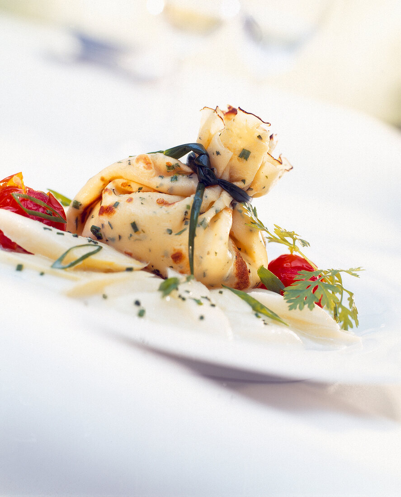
How much distance separates the camera from the green herb garnish at (304, 282)? Roughly 294 mm
Could you figure out which of the crepe bundle at (167, 201) and the spot at pixel (31, 368) is farther away? The crepe bundle at (167, 201)
Determine the distance from the spot at pixel (31, 368) to the knotted chive at (203, 183). Roughly 109 mm
How far away does the red cherry tomato at (290, 269) sit from the point where this was shot? Roughly 347 mm
How far would I have to move to get from the spot at pixel (221, 226) to the crepe bundle at (167, 201) in a straight line? Roughly 26 mm
